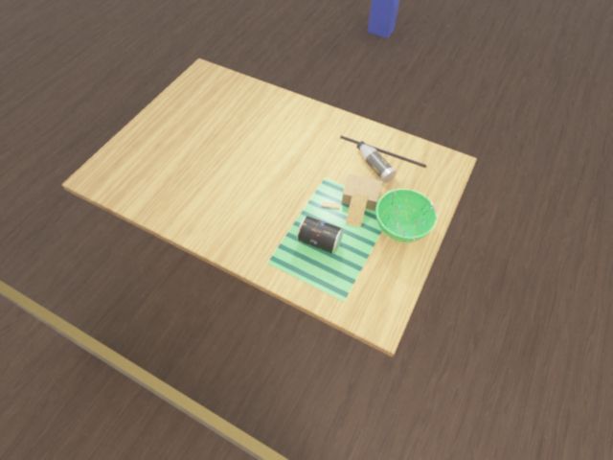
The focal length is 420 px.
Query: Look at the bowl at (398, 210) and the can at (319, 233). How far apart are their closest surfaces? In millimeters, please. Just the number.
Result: 94
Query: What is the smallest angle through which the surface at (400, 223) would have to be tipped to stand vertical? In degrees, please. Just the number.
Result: 90
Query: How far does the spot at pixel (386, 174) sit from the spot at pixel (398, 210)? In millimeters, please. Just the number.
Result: 117
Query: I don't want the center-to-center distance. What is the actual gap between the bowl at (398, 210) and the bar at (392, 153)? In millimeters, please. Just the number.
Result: 180
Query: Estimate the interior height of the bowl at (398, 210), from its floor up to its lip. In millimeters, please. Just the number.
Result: 77
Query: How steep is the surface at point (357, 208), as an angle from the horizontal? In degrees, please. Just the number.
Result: 34
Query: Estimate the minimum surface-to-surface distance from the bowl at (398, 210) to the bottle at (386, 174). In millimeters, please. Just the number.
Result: 88
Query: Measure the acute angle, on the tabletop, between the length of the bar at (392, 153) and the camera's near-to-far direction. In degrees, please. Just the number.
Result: 64
